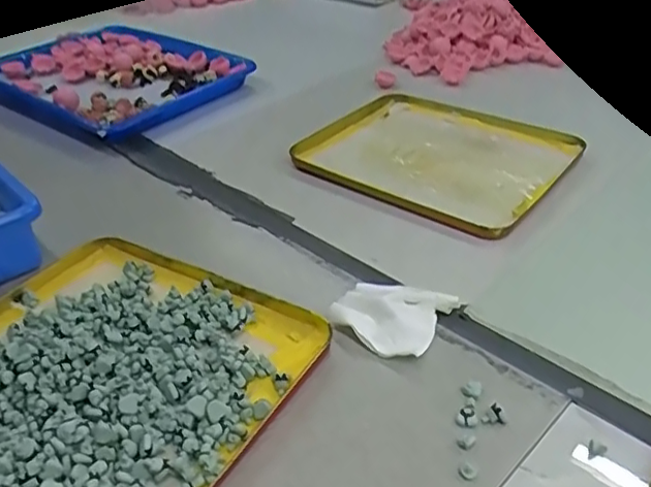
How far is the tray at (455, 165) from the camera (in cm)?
62.7
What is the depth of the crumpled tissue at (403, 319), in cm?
44.6
